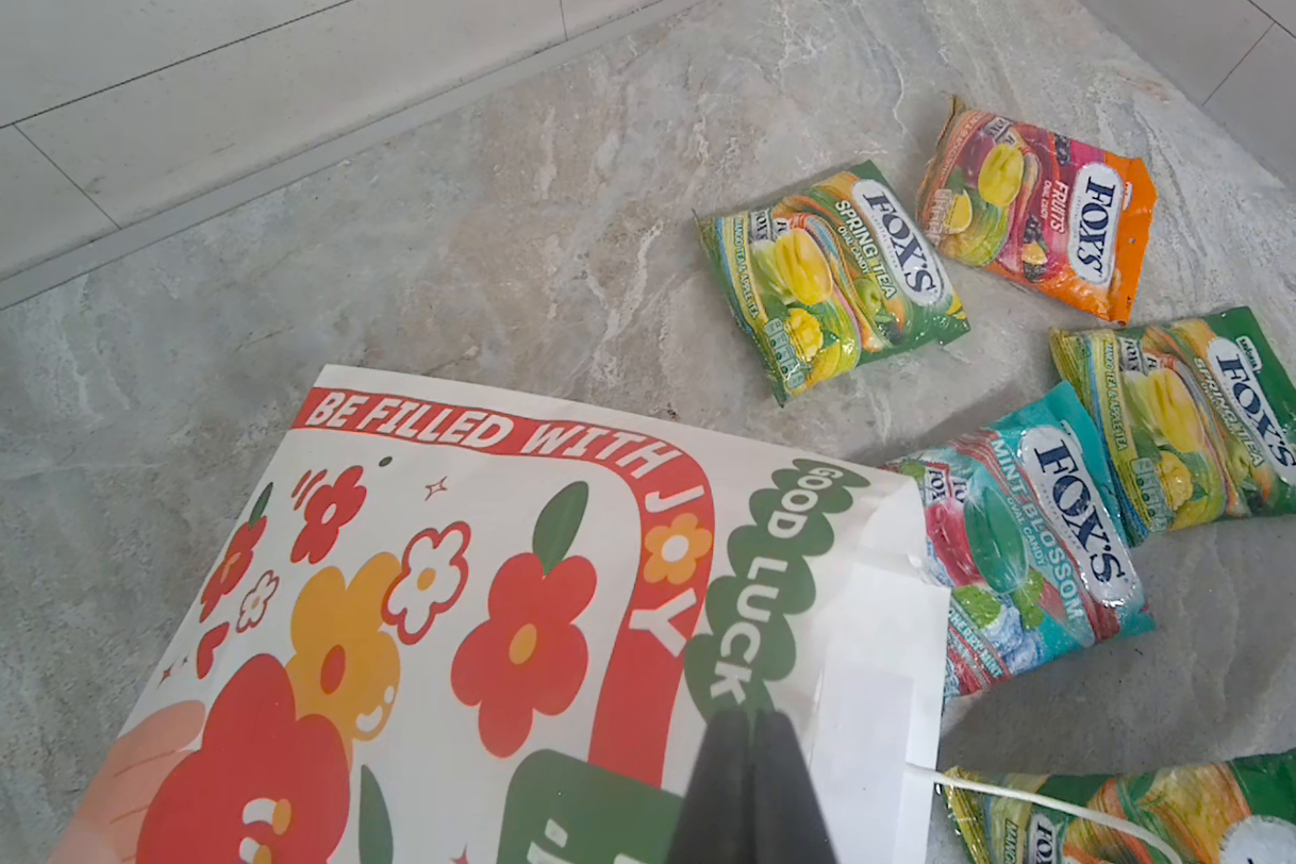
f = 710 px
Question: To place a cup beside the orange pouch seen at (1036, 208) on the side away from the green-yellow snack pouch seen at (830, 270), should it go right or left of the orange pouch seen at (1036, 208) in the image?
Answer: Right

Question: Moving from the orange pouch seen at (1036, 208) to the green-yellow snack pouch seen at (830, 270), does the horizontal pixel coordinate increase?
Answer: No

